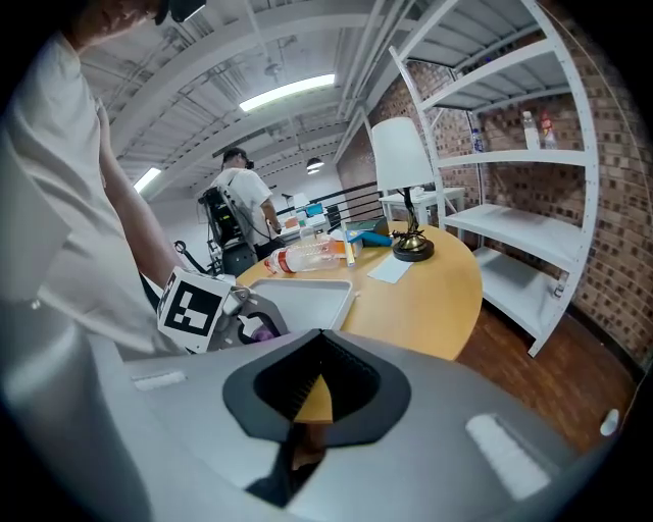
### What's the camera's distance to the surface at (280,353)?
0.07 metres.

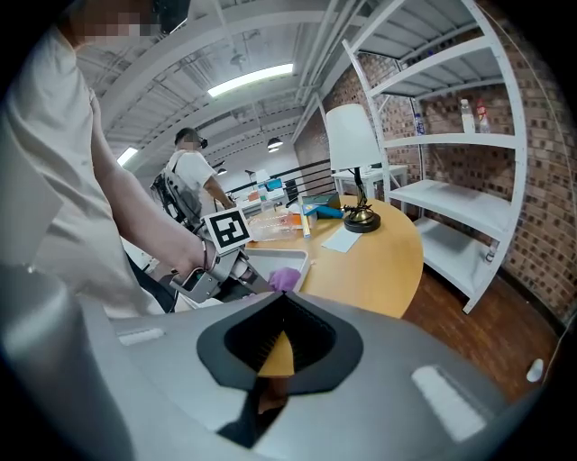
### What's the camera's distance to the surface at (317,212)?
0.56 metres.

